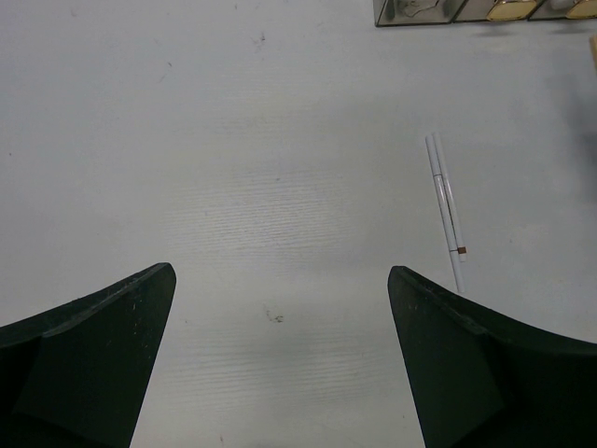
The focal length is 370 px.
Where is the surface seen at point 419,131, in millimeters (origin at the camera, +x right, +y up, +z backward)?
(122, 97, -355)

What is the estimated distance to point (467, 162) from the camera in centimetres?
35.3

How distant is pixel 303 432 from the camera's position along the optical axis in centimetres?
32.6

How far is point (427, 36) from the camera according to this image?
36.5cm

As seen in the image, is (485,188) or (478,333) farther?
(485,188)

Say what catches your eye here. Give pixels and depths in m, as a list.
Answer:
- thin white pencil (445, 210): 0.347 m

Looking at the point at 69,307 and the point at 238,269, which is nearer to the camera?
the point at 69,307

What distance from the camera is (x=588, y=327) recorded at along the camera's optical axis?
0.340 m

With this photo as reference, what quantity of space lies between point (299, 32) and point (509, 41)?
21.4cm

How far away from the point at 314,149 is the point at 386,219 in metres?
0.096

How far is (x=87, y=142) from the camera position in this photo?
347 millimetres

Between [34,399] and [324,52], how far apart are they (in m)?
0.367

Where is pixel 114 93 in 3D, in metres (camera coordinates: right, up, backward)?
(-0.176, 0.133, -0.352)

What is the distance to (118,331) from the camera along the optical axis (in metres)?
0.104

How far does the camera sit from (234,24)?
0.362 metres

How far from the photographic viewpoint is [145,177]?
1.132ft

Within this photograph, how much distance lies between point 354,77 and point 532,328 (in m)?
0.327
